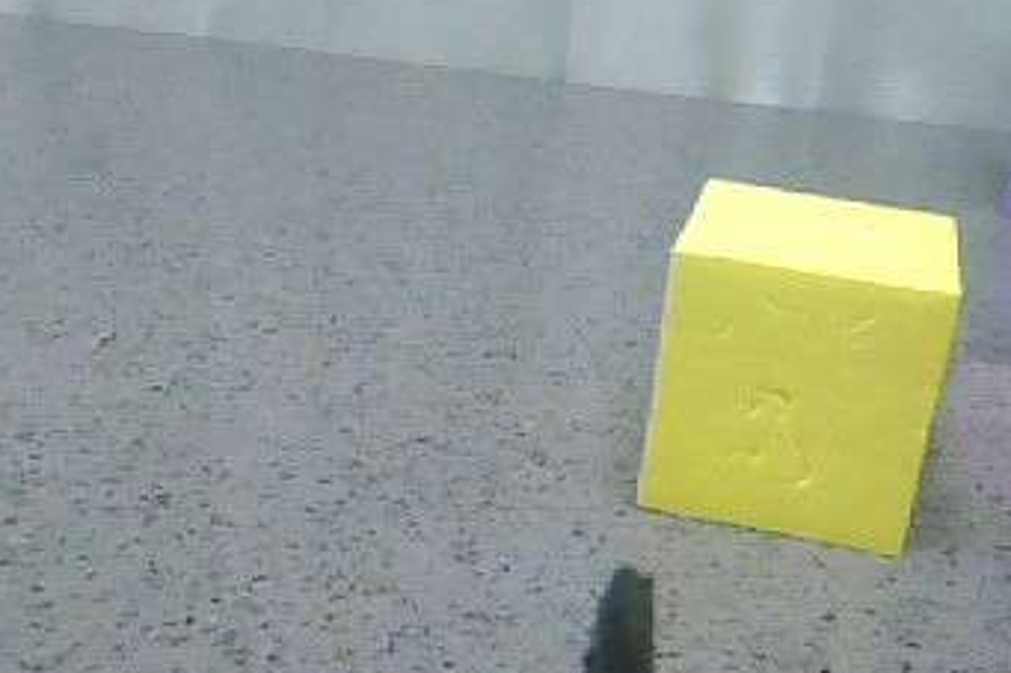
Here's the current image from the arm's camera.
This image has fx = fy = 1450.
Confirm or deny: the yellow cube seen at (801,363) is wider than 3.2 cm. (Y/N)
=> Y.
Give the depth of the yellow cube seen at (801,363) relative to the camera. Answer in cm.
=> About 30.6 cm.
